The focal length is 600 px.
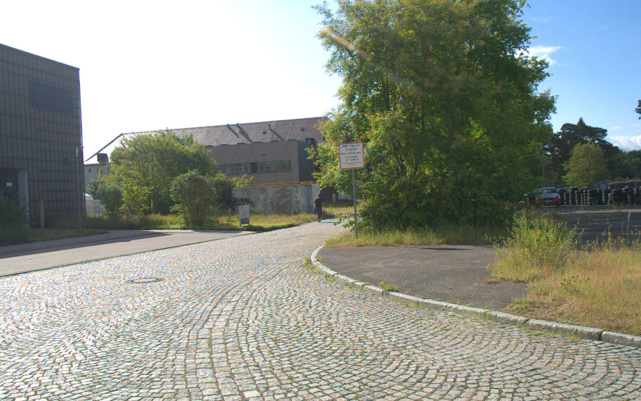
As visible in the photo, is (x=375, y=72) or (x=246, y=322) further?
(x=375, y=72)

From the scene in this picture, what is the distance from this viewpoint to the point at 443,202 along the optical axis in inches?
727

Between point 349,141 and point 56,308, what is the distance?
1470cm

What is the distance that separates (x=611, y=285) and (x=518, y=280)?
202cm

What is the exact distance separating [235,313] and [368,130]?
1340 centimetres

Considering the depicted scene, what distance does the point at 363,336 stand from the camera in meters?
6.68

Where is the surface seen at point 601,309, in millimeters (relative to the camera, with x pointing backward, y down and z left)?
(-6835, 1175, -3172)

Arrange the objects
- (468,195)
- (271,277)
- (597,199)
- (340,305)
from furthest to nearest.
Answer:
(597,199) > (468,195) > (271,277) > (340,305)

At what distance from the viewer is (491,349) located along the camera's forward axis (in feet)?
19.3

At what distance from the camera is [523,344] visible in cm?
611

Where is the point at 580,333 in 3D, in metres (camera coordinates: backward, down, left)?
(-6.28, 1.32, -2.70)

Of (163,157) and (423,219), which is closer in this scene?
(423,219)

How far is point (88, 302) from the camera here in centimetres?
981

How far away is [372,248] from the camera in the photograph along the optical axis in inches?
639

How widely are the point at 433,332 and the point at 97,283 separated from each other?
318 inches

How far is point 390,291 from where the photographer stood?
933 cm

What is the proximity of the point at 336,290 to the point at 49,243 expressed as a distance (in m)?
19.1

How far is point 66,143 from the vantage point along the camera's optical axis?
39.1m

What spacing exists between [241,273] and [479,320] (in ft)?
22.3

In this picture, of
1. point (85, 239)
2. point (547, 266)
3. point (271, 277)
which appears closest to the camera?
point (547, 266)

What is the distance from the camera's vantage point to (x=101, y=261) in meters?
17.5

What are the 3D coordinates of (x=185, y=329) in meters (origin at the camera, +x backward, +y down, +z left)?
(-7.49, 1.53, 1.68)

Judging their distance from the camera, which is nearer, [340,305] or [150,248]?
[340,305]
